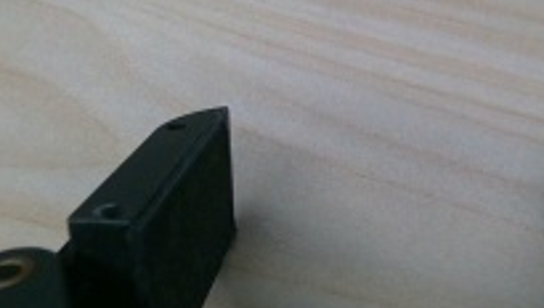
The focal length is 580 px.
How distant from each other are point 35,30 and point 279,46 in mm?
55

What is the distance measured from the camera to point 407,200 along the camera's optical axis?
10.5cm

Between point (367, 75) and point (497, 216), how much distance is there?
0.127 feet

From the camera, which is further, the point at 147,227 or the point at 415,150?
the point at 415,150

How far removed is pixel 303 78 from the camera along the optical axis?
12.0cm

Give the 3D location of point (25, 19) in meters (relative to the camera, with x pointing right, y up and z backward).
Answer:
(-0.054, 0.030, -0.137)

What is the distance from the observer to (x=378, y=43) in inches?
4.79

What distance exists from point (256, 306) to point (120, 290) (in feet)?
0.13

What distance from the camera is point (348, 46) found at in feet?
0.40

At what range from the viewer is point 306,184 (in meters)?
0.11

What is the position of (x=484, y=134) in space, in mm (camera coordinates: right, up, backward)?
(42, 4, -109)

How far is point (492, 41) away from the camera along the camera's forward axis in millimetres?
118

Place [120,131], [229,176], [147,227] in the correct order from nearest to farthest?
1. [147,227]
2. [229,176]
3. [120,131]

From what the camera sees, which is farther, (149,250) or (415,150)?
(415,150)

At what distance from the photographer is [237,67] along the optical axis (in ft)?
0.41

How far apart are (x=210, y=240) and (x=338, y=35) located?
6.0cm

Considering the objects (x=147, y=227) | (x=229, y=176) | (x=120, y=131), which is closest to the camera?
(x=147, y=227)

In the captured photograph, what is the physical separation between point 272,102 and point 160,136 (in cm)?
3.9

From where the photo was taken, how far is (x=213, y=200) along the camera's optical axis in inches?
3.30

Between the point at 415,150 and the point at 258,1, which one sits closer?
the point at 415,150

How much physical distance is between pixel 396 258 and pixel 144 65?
67mm

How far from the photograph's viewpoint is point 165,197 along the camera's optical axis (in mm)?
70

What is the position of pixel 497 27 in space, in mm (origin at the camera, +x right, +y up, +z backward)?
(49, 28, -119)
